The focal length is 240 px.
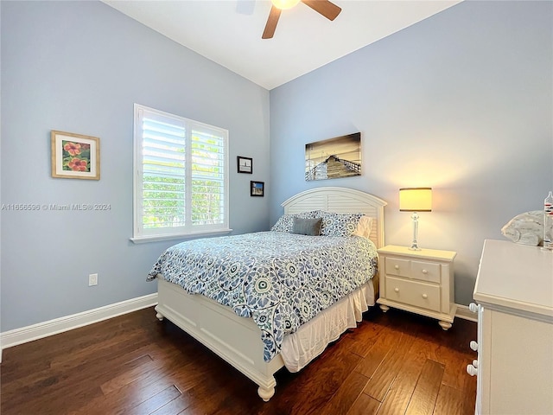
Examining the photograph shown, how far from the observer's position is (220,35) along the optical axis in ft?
9.42

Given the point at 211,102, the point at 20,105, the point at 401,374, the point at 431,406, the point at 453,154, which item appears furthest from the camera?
the point at 211,102

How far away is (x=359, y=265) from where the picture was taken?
237 cm

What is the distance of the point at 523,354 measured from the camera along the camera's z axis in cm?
67

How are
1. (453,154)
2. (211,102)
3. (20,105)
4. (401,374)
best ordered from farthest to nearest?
(211,102), (453,154), (20,105), (401,374)

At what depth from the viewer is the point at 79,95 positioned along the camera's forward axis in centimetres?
230

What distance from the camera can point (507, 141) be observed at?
2.18 metres

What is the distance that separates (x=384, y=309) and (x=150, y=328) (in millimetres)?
2362

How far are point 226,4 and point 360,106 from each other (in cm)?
193

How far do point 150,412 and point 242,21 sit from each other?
349cm

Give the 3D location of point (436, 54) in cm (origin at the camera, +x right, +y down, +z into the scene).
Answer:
(173, -165, 255)

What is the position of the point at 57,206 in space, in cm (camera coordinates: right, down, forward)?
(-203, -1, 219)

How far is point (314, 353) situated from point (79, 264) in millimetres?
2339

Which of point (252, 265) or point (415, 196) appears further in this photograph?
point (415, 196)

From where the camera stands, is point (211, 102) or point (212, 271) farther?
point (211, 102)

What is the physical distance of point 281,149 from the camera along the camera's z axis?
4082 mm

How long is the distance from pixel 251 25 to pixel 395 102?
1.90m

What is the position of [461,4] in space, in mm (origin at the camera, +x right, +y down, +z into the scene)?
(1868, -2042, 2381)

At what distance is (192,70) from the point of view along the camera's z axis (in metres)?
3.18

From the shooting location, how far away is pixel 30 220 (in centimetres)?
207

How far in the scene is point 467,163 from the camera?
7.83 feet

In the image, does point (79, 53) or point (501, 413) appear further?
point (79, 53)

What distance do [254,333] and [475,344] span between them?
112 cm
